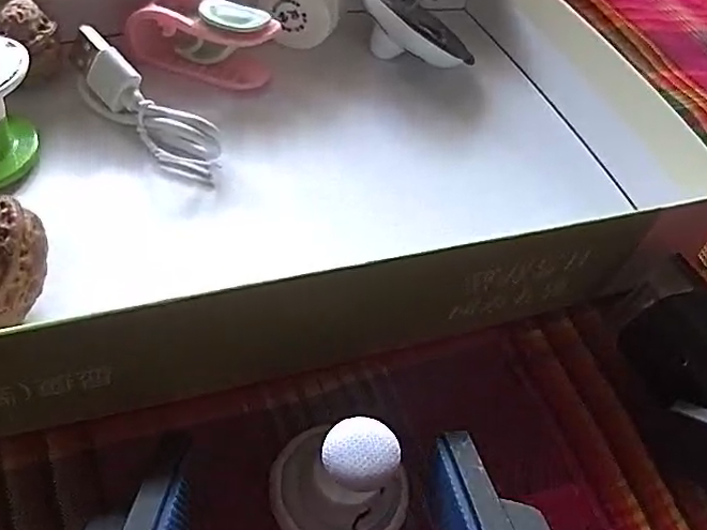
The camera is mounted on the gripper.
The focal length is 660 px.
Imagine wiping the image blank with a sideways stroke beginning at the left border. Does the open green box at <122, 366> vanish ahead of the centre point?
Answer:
yes
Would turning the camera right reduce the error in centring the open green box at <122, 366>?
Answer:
no
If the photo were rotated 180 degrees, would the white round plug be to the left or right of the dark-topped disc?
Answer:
right
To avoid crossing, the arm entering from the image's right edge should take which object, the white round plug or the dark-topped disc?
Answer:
the dark-topped disc
